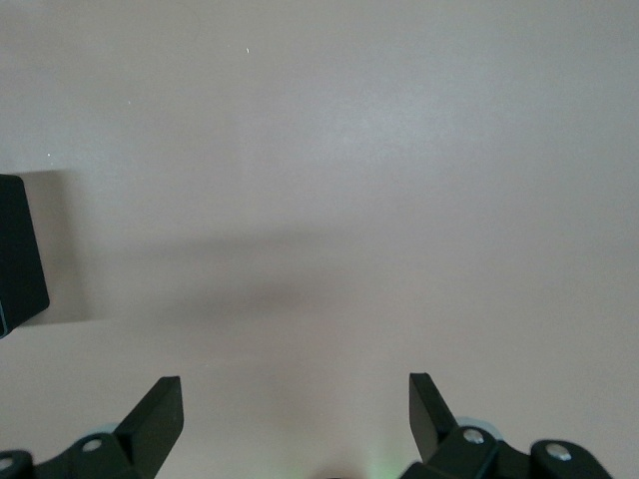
### So how far away from us is the surface at 525,329 in this picture? In centimetres, please.
That's 63.7 cm.

### Could you tell me how far apart the surface at 389,226 and the surface at 332,182 really are? In centimetres, please.
The distance is about 11.4 cm.

### What is the distance between the surface at 572,169 and the surface at 525,329, measured point to point? In centimetres, please.
About 26.7 cm apart.

### Tell me the distance between the surface at 369,236 and the surface at 363,49. In centimetres, please.
It's about 28.0 cm.

